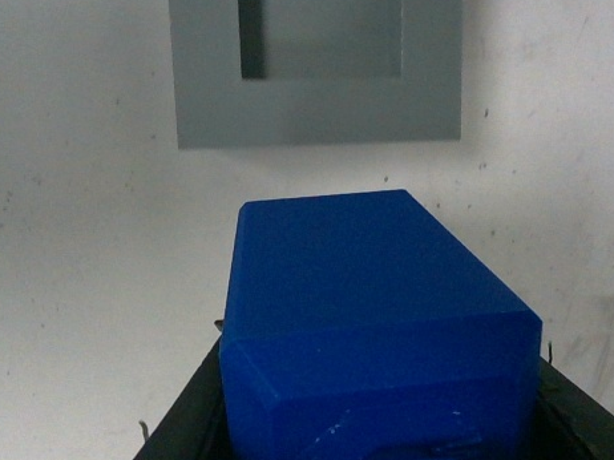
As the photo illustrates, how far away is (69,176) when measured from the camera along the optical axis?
0.230 meters

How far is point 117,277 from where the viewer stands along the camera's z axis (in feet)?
0.790

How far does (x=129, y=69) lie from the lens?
0.744ft

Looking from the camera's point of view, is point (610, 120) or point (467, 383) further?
point (610, 120)

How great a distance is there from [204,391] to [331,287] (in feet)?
0.081

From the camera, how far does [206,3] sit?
157 millimetres

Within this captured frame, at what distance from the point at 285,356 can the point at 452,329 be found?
23mm

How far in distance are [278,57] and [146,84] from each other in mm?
84

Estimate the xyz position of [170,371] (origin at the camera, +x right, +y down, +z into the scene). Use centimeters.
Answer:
(-6.5, 6.7, 25.2)

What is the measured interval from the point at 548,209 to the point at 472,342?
22.5 centimetres

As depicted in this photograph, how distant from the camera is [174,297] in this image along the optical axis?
247 mm

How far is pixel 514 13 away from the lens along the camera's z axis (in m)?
0.249

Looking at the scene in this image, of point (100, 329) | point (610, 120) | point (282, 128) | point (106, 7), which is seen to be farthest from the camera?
point (610, 120)

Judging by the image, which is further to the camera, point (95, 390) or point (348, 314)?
point (95, 390)

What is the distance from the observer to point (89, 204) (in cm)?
23.3

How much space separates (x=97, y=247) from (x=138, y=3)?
10.8 cm

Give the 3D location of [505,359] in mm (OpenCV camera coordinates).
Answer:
(27, 18, 72)

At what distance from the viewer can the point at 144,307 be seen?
0.245m

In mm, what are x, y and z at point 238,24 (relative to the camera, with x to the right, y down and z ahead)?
(-21, -62, 159)

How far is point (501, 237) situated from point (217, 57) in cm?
17.6

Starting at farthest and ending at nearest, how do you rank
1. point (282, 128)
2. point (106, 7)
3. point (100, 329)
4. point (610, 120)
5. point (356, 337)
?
point (610, 120) > point (100, 329) > point (106, 7) > point (282, 128) > point (356, 337)

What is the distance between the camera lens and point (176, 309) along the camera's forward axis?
24.8 centimetres

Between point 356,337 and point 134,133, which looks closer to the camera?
point 356,337
